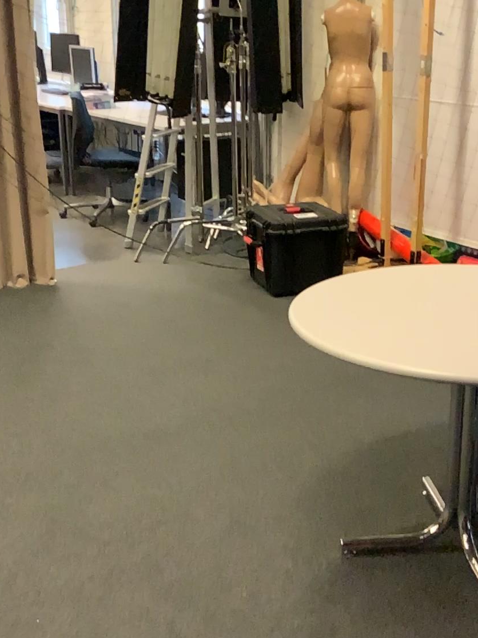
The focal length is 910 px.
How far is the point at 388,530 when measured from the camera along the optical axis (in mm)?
2787

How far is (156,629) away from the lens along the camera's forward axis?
232 centimetres

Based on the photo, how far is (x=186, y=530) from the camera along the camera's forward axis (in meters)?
2.78

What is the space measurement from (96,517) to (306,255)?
2379 mm

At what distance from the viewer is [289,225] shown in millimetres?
4899

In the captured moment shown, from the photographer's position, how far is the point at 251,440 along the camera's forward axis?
3.35 metres

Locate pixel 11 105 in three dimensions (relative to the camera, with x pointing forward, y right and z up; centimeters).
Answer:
(492, -123, 115)

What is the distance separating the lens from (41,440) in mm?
3338

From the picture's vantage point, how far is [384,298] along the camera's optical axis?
8.21 ft

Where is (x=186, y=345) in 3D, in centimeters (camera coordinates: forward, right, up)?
(424, -24, -12)

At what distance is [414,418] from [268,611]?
133cm

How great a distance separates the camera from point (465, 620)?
7.70ft

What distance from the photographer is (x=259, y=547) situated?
2678mm

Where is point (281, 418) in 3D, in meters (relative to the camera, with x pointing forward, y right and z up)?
(3.52, 0.16, -0.38)
